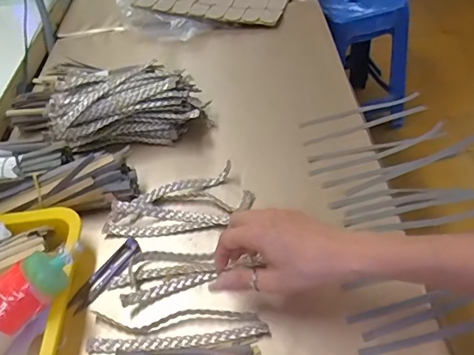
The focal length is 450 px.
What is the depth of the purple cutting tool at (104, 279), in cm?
48.8
